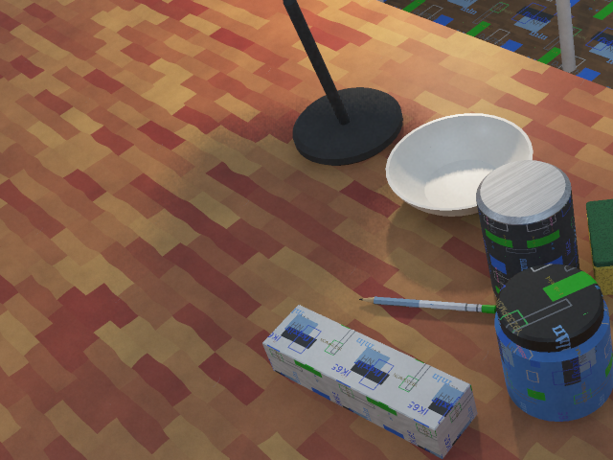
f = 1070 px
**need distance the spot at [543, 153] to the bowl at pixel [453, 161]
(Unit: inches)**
approximately 3.4 inches

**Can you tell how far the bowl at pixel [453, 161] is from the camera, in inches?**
approximately 41.0 inches

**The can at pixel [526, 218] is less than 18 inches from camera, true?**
no

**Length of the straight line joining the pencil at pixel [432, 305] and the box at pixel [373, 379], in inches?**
approximately 4.5 inches

